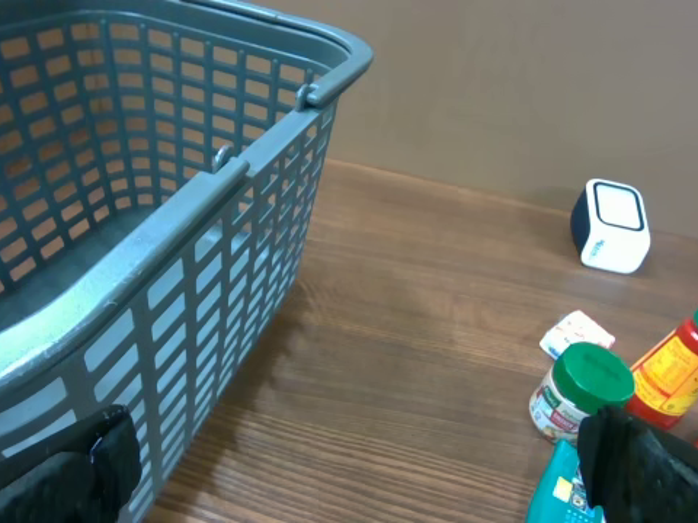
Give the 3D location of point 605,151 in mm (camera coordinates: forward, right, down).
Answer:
(729, 407, -174)

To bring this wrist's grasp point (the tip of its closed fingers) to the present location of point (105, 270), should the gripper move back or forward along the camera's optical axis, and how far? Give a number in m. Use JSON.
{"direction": "forward", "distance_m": 0.062}

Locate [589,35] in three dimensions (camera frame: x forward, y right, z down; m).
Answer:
(0.633, 0.331, -0.311)

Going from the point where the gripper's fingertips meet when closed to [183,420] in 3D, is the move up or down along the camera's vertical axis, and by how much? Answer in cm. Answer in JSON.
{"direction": "down", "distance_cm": 7.4}

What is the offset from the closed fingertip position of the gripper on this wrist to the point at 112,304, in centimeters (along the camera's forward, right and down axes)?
(5.5, -7.7, -2.0)

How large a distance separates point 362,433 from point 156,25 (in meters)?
0.430

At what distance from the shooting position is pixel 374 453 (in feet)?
1.366

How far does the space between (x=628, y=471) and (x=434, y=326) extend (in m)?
0.469

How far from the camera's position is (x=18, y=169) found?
42.7cm

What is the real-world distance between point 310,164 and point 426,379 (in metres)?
0.254

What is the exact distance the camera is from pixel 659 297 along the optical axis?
652 mm

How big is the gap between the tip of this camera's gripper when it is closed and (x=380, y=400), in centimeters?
37.9

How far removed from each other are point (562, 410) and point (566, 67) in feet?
1.632

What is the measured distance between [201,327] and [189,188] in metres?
0.109

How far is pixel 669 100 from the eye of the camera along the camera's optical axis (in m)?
0.666

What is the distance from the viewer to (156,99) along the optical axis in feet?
1.676

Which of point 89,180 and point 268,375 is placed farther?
point 89,180

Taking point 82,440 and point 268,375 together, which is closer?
point 82,440

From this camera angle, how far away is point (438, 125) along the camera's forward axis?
753 mm

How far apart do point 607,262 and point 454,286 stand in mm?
252

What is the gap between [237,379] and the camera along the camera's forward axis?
0.455 meters

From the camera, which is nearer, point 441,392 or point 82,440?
point 82,440

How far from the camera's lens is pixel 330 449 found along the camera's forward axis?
0.413 m

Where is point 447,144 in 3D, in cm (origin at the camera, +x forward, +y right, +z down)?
(76.9, 16.1, -19.2)

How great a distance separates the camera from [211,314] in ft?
0.934

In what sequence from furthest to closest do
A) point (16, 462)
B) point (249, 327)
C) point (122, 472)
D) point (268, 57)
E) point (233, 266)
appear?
1. point (268, 57)
2. point (249, 327)
3. point (233, 266)
4. point (122, 472)
5. point (16, 462)

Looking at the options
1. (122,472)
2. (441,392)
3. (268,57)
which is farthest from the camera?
(441,392)
